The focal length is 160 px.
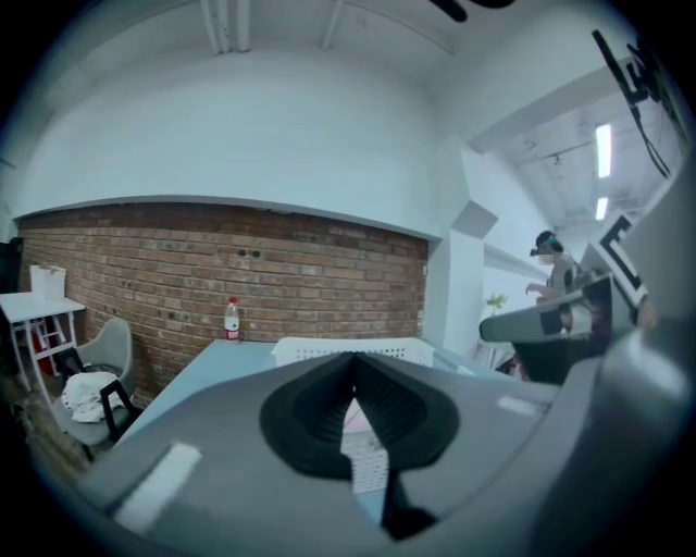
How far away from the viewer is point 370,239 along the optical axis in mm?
956

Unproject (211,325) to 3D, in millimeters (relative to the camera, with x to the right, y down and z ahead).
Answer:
(-697, 264, 659)

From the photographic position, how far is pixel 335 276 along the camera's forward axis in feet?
2.898

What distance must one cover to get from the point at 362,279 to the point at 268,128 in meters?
0.965

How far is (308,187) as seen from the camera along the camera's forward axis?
69.8 cm

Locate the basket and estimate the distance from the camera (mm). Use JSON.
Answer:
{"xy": [349, 345], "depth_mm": 378}

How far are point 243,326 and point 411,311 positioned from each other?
3.319 feet

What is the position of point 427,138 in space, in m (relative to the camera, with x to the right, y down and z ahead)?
(0.593, -1.031, 0.975)

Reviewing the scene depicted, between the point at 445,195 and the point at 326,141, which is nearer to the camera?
the point at 326,141

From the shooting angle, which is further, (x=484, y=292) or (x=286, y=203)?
(x=484, y=292)

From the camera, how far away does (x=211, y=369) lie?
0.439 metres

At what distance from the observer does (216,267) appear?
0.678 metres

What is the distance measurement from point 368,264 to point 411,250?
1.125ft

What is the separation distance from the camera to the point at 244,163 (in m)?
0.595

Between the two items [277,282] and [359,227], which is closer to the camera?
[277,282]

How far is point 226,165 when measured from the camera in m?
0.567

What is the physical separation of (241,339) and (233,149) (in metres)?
0.942

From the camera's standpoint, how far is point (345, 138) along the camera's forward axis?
0.757 meters
